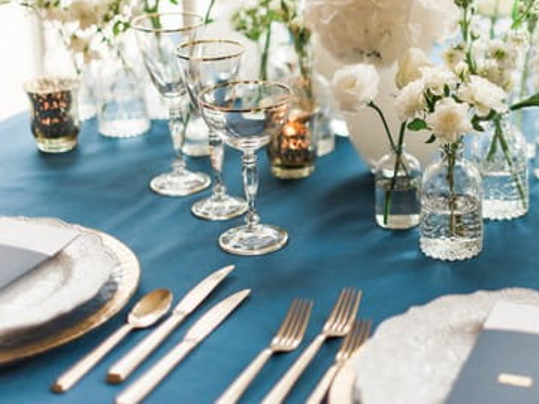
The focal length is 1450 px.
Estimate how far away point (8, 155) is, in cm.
161.6
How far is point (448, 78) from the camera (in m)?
1.275
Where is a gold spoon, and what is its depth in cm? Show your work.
Position in the image: (133, 321)
Edge pixels: (54, 391), (170, 291)
Apparent size = √((170 − 54)² + (391 − 291)²) = 153 px
Real size ≈ 13.0 cm
Distance from the camera = focal length × real size ÷ apparent size = 1450 × 13.0 ÷ 153 = 123.2 cm
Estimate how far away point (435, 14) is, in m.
1.395
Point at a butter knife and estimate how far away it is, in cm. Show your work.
Position in the image: (166, 327)
Edge pixels: (109, 382), (235, 266)
Apparent size = √((235 − 109)² + (382 − 266)²) = 171 px
Real size ≈ 14.0 cm
Distance from the camera = focal length × real size ÷ apparent size = 1450 × 14.0 ÷ 171 = 118.7 cm
